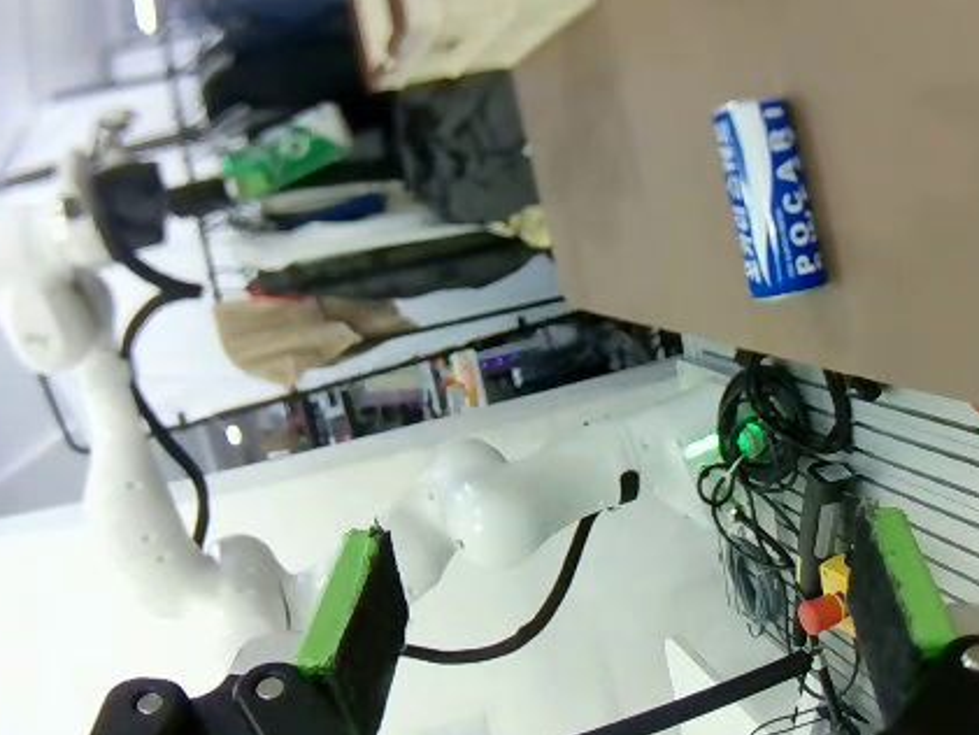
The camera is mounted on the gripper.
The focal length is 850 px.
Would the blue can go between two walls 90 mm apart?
Yep.
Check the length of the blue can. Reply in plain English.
The object referred to as the blue can is roughly 130 mm long.
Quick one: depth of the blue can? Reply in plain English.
Measured from the camera, the blue can is 540 mm away.
